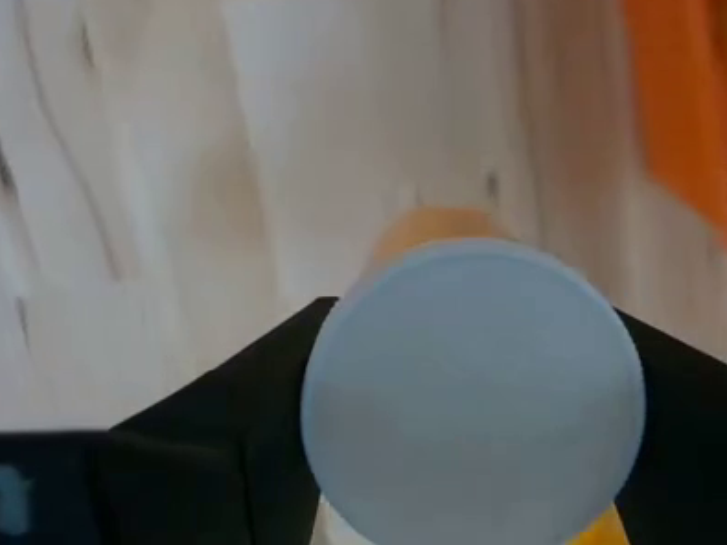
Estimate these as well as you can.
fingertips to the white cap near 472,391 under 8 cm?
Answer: yes
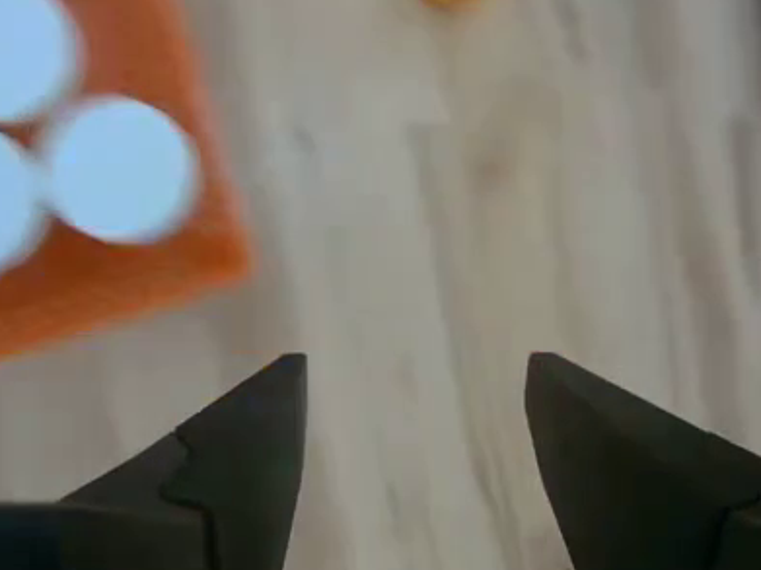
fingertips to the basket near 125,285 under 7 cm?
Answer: no
